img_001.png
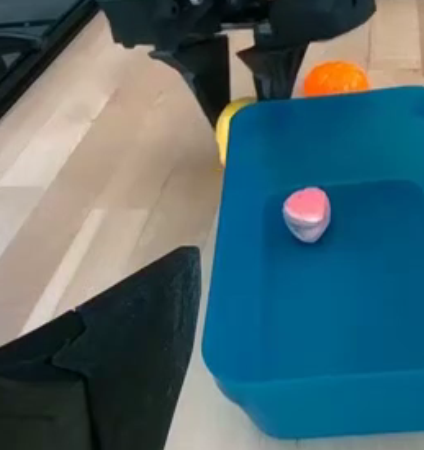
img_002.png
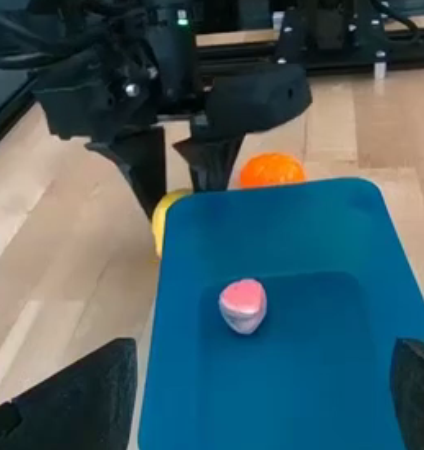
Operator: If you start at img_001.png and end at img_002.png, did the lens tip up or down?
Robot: Up.
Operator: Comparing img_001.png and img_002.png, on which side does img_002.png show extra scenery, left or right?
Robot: Right.
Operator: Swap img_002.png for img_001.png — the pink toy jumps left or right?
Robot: Right.
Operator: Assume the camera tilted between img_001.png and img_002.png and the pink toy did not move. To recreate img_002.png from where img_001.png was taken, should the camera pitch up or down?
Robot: Up.
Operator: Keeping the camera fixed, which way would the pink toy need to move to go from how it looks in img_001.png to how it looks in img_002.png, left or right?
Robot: Left.
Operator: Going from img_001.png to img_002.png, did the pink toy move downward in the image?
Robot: Yes.
